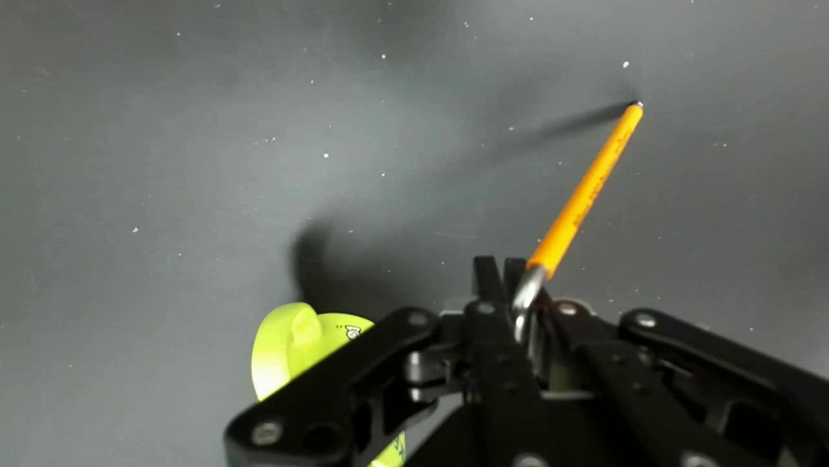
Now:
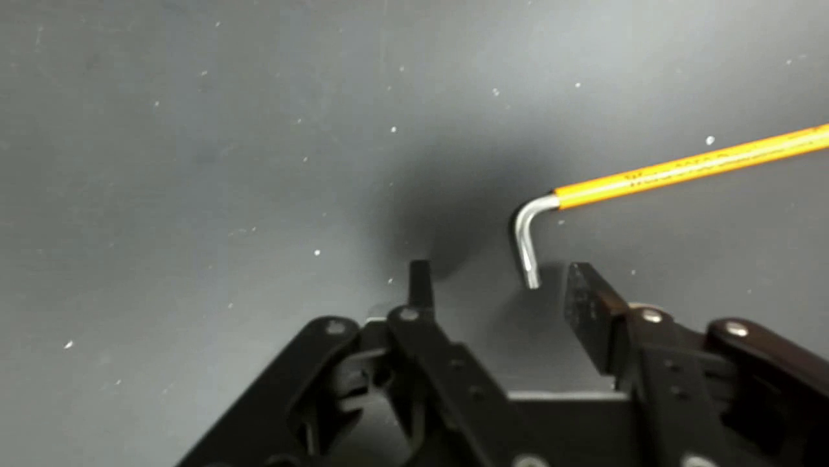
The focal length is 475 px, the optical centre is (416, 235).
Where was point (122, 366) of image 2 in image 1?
[180, 242]
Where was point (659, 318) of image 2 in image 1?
on the gripper
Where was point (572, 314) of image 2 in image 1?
on the gripper
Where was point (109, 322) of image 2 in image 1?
[164, 211]
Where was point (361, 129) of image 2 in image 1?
[356, 56]
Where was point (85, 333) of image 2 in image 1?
[146, 220]
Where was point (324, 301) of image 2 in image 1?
[333, 190]
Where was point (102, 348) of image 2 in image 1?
[161, 230]
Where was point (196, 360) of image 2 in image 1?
[238, 236]
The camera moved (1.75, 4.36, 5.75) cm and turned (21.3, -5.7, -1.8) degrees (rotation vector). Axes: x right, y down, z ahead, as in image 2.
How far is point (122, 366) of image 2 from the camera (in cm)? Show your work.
In image 1: (180, 242)
Lens distortion: small
Corrected for the turn = (180, 242) rotated by (-21.3, 5.7, 1.8) degrees = (219, 417)
Shift in x = 219 - 122 = 97 px
Pixels from centre = 219 - 416 = -197 px
Depth = (focal length · move right - pixels from centre · move ahead) / shift = (475 · 1.75 - (-197) · 5.75) / 97 = (831.25 - (-1132.75)) / 97 = 1964 / 97 = 20.2 cm
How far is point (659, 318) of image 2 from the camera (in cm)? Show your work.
In image 1: it moves with the camera, so can't triangulate
Depth by eye ≈ 12.4 cm
